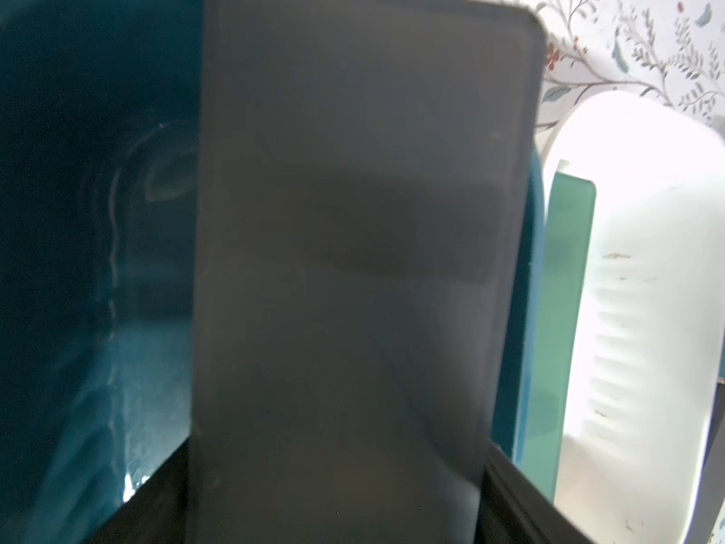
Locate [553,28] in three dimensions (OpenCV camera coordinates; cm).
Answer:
(11.4, -13.7, 19.0)

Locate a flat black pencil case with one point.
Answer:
(350,283)

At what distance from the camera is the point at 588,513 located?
8.72 inches

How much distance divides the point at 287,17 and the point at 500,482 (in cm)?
10.9

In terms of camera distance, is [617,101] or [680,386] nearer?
[617,101]

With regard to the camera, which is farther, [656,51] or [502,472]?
[656,51]

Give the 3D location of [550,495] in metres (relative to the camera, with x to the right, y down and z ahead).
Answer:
(0.113, 0.126, 0.193)

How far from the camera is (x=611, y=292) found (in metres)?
0.228

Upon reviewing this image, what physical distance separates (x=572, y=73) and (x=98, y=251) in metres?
0.269

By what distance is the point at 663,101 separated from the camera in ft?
0.783

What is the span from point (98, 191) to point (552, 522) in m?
0.156

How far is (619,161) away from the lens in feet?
0.585

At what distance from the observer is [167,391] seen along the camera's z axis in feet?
0.395

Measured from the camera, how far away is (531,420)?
0.578ft

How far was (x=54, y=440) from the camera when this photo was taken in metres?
0.090

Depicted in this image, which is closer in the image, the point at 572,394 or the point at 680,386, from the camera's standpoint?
the point at 680,386

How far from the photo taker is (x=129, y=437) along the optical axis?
116mm

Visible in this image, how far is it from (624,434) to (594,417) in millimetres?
17
